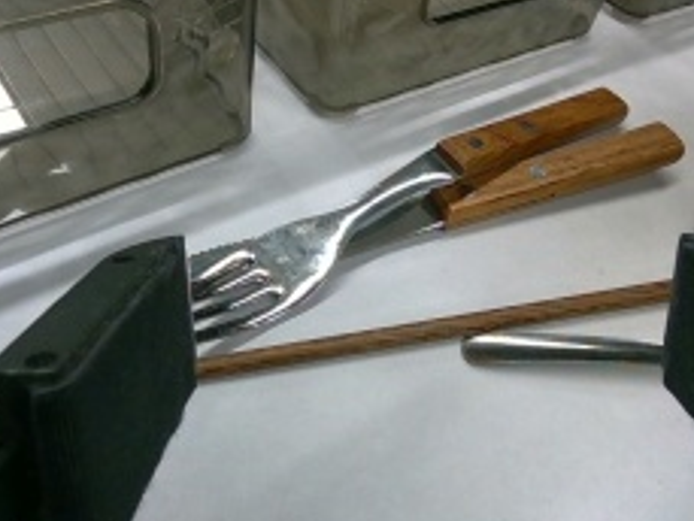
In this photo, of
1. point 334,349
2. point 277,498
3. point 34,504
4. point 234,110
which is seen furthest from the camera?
point 234,110

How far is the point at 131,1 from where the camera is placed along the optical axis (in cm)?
15.5

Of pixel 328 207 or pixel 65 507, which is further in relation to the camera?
pixel 328 207

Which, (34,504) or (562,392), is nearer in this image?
(34,504)

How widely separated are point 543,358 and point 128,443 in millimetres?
127

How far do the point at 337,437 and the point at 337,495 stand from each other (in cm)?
1.4

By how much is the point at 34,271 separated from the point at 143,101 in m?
0.054

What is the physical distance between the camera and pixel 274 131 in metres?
0.225

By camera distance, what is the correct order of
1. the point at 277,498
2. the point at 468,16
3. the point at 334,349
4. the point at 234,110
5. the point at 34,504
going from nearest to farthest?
the point at 34,504 → the point at 277,498 → the point at 334,349 → the point at 234,110 → the point at 468,16

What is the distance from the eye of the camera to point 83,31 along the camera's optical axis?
0.241 meters

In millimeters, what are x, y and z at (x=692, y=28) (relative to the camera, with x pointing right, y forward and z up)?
(172, 312, 115)

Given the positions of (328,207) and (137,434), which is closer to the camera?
(137,434)

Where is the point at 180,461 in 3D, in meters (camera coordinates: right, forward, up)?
(-0.037, 0.152, -0.045)

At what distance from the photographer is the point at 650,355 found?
0.181 m

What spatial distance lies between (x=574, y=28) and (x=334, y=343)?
0.192 meters

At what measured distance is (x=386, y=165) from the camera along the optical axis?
0.731ft

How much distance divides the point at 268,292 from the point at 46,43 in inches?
5.20

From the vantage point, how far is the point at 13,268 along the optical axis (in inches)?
7.03

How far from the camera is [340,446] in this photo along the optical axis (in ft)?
0.520

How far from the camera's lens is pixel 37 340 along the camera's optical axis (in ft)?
0.235

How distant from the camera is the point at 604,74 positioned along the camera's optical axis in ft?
0.905

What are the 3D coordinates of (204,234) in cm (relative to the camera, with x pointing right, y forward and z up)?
(-4.1, 19.4, 0.8)

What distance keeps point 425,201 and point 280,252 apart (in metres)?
0.050
